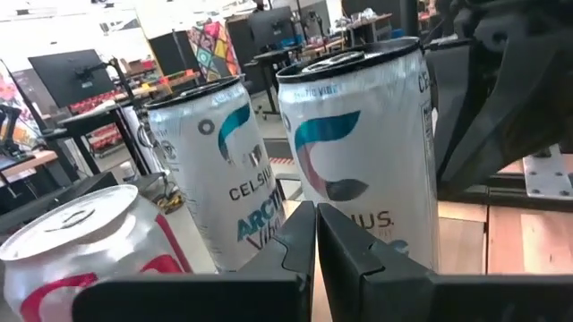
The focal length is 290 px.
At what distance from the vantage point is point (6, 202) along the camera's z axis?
2057 mm

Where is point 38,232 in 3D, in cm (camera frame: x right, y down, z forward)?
(-10.6, 2.9, 12.1)

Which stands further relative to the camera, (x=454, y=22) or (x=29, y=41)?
(x=29, y=41)

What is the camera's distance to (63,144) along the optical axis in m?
2.750

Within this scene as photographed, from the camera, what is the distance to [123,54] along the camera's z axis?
466.3 cm

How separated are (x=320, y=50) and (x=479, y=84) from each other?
438.1cm

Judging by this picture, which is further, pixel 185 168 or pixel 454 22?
pixel 454 22

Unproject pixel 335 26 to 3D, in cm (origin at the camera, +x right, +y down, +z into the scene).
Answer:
(77.5, -230.3, 483.6)

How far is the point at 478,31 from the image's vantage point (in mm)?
161

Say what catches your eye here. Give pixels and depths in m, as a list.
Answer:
- tall can (363, 142): 0.096 m

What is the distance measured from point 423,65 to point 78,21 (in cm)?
545.9

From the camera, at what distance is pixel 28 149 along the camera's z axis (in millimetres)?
2208

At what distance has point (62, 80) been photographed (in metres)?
2.401

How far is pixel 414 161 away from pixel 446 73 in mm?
87

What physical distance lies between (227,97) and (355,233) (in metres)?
0.100

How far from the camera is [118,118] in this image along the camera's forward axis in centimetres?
288.6

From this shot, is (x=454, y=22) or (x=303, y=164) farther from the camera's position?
(x=454, y=22)

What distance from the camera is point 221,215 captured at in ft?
0.524
